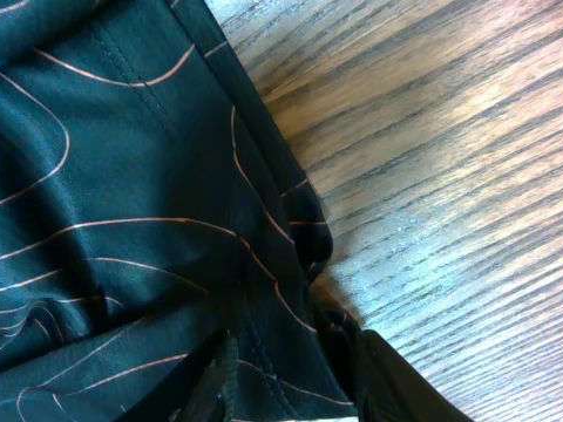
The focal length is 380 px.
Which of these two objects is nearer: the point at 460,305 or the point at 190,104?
the point at 190,104

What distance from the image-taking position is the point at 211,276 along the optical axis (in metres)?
0.114

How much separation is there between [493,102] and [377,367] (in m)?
0.073

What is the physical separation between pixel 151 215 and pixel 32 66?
4.6 centimetres

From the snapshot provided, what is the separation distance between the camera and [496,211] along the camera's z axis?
0.353ft

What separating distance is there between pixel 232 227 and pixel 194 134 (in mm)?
28

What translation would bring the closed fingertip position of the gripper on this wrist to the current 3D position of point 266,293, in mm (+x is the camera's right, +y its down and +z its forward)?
(-7, -10, 18)

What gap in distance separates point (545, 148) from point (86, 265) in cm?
13.5

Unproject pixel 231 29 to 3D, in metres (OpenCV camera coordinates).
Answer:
(-0.012, -0.043, 0.090)

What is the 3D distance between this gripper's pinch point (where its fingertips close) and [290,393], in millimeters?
35

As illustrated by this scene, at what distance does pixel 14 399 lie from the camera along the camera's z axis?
0.132 m

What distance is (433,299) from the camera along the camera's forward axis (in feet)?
0.391

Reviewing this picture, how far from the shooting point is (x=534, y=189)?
0.344 feet

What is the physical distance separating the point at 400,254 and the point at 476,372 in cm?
5.7

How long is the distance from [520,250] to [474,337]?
34 millimetres

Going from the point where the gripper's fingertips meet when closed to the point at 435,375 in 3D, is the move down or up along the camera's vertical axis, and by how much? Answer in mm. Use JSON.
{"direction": "down", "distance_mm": 23}

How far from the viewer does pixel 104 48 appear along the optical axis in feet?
0.298

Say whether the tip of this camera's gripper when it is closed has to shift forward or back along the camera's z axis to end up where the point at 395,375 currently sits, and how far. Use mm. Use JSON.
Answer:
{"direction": "back", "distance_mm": 28}

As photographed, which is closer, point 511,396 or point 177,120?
point 177,120

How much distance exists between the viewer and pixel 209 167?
0.334ft

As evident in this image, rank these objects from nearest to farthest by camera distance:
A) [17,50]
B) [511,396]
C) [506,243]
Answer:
[17,50], [506,243], [511,396]

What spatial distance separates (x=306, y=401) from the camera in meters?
0.120

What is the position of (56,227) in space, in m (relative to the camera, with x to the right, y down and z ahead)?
(-0.064, 0.005, 0.110)

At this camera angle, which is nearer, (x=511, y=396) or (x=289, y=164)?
(x=289, y=164)

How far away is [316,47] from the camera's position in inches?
3.61

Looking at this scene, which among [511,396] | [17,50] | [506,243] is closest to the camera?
[17,50]

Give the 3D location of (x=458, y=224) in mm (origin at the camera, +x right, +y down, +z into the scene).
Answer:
(51, 4, 109)
